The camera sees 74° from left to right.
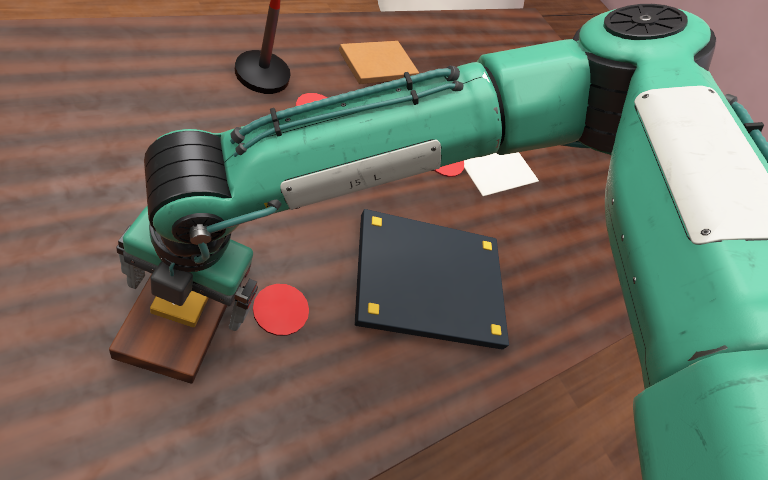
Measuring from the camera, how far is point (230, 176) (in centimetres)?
39.3

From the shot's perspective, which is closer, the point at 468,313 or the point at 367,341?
the point at 367,341

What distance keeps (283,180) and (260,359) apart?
0.294m

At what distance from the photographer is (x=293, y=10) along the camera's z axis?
87.28 inches

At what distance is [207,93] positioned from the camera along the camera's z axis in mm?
795

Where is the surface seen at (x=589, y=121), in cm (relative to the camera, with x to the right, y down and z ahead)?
(16.7, -9.6, 41.7)

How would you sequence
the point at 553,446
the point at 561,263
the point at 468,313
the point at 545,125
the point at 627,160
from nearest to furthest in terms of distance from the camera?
the point at 627,160 → the point at 545,125 → the point at 468,313 → the point at 561,263 → the point at 553,446

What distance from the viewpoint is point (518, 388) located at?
27.70 inches

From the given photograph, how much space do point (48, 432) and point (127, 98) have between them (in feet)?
1.510

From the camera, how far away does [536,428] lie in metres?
1.552

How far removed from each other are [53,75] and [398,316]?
58.5cm

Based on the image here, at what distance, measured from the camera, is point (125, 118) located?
722mm

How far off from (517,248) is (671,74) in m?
0.515

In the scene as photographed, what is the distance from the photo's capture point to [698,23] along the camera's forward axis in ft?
1.250

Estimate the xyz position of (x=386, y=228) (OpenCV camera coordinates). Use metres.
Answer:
(0.004, -0.017, 0.750)

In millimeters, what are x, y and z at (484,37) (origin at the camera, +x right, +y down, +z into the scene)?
(224, -451, 1147)

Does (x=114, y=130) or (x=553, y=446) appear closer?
(x=114, y=130)

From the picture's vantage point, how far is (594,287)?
853 millimetres

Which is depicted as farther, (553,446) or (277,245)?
(553,446)

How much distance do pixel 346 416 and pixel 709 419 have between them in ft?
1.544

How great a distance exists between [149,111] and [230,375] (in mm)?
407

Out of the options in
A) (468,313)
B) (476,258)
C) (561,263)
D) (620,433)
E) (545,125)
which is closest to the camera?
(545,125)

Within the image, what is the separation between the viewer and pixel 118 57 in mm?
774
